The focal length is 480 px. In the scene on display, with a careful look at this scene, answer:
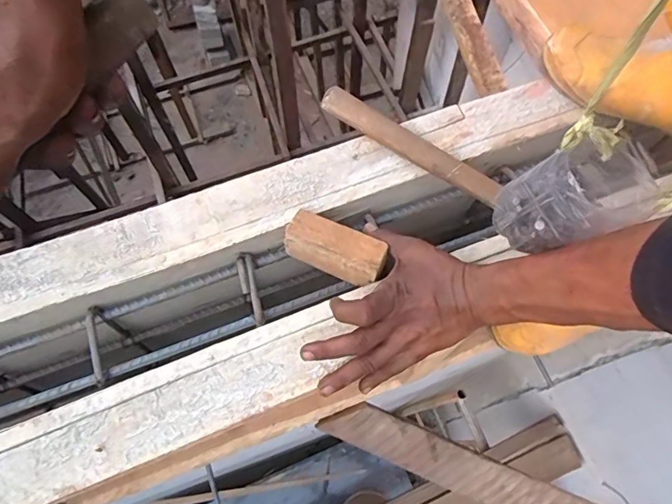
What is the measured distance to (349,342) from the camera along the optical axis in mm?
409

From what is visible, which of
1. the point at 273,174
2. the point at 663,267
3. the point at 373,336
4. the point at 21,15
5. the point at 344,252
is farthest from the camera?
the point at 273,174

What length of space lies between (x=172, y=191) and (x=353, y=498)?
1.810 metres

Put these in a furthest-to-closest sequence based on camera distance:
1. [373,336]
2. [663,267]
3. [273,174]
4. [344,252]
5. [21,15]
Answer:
[273,174] > [344,252] > [373,336] > [663,267] > [21,15]

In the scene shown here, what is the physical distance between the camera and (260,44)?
248.5cm

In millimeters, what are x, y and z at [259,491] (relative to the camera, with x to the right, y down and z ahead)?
(-427, 1325, 2650)

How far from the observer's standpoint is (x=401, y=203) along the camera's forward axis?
1.858ft

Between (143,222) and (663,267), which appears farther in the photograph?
(143,222)

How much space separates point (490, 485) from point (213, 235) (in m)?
0.555

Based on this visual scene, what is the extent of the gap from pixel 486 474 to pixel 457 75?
1394 millimetres

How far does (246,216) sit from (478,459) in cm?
51.6

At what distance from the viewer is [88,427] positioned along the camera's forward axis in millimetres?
428

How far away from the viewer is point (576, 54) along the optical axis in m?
0.532

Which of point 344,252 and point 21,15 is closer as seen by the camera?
point 21,15

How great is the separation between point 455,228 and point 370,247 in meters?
0.231

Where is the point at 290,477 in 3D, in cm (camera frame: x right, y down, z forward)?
(-25.5, 126.0, 266.6)

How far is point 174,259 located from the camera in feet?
1.584

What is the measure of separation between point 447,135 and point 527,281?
23.0cm

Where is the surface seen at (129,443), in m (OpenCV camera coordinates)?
(-0.185, 0.171, 0.425)

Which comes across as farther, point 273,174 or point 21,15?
point 273,174

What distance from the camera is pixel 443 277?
432mm

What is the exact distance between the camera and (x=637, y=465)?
1.473 meters

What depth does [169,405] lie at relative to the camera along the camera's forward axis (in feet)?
1.430
